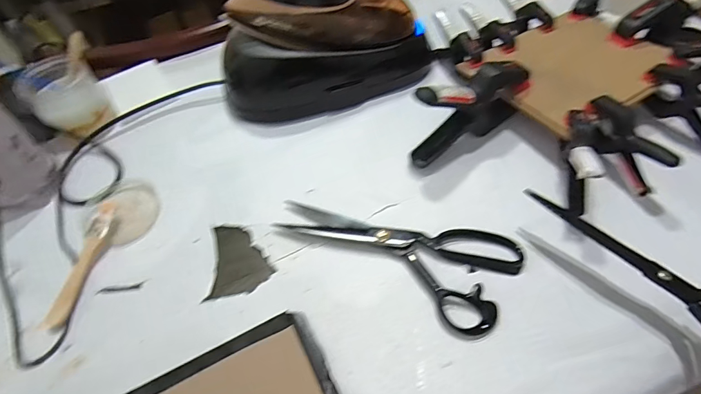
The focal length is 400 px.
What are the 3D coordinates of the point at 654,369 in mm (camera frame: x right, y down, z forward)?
(253, 144, 337)

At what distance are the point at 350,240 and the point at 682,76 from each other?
1.328 feet

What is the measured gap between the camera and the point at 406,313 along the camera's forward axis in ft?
1.238

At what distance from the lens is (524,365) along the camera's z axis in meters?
0.344

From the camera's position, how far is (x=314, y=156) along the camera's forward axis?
1.667 ft

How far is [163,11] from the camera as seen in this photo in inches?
72.19

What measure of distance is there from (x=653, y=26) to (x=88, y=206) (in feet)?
2.500

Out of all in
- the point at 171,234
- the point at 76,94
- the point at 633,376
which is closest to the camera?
the point at 633,376

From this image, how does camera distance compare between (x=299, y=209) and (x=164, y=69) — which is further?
(x=164, y=69)

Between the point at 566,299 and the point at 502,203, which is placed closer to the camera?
the point at 566,299

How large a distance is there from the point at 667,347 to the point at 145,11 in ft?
6.829

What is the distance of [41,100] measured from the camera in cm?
51.6

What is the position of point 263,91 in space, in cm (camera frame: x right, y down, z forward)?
(-12.0, -14.4, 55.5)

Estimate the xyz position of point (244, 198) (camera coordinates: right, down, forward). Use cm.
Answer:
(-12.4, 0.2, 47.5)

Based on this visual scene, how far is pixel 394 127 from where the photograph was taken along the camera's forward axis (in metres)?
0.511

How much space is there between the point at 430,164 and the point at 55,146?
0.481 m

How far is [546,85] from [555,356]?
0.311 meters

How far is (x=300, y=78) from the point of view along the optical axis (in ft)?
1.846

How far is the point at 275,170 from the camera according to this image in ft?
1.631

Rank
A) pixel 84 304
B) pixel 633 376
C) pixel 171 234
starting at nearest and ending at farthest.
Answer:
pixel 633 376
pixel 84 304
pixel 171 234

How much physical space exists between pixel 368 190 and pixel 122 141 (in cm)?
34.7

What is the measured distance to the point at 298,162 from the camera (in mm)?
505

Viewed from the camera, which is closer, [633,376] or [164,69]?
[633,376]
